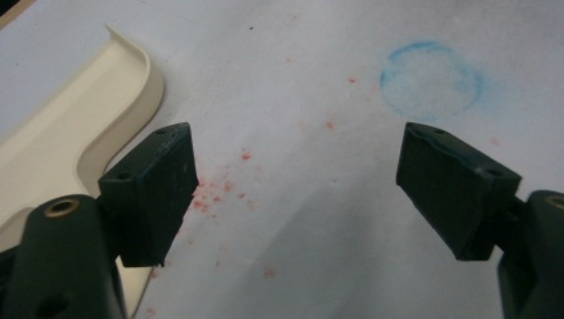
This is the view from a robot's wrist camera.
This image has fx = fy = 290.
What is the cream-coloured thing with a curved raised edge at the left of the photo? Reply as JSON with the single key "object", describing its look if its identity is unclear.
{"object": "cream-coloured tray-like piece with a curved raised edge"}
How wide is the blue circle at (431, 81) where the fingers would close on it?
47 millimetres
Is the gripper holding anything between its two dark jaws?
No, nothing
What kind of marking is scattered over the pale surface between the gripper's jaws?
Small reddish specks
